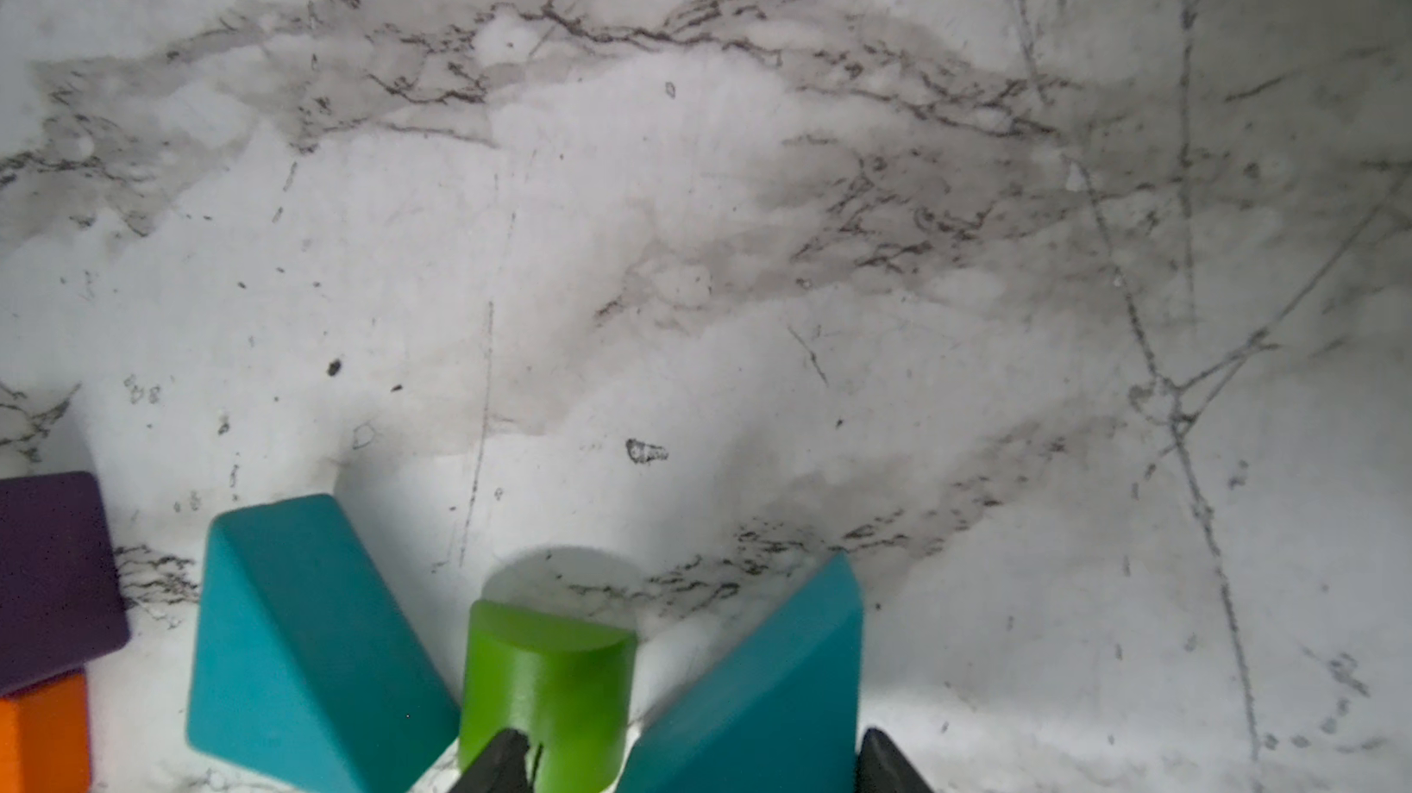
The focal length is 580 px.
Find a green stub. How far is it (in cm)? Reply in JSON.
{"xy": [549, 670], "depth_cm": 10.8}
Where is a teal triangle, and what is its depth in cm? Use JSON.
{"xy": [319, 699], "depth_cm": 10.3}
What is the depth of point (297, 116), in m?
0.128
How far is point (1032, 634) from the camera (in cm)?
11.1
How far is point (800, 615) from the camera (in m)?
0.105
